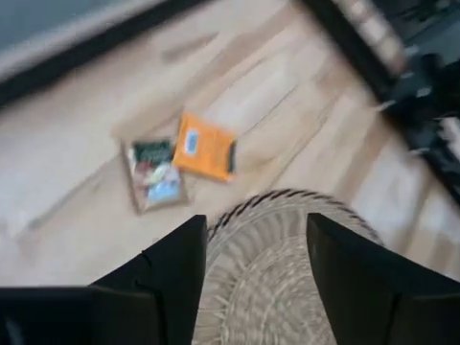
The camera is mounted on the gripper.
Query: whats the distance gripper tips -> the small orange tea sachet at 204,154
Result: Close to 0.263 m.
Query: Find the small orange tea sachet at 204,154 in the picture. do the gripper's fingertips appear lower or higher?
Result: The gripper's fingertips are lower in the picture.
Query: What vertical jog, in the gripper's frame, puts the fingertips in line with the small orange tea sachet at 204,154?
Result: It's 0.046 m down.
